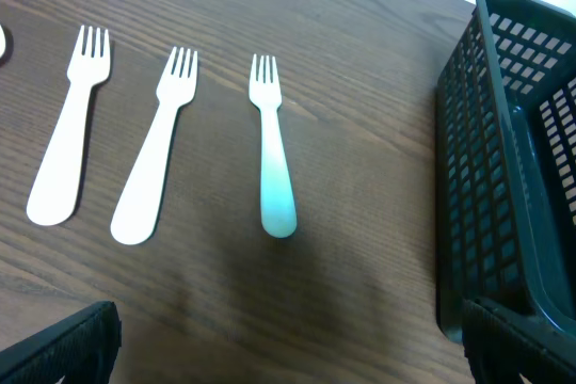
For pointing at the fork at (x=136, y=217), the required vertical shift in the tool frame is down.
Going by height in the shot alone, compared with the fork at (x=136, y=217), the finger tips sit lower.
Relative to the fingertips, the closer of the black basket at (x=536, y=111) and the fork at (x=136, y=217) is the fork.
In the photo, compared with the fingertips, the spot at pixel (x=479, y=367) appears lower.
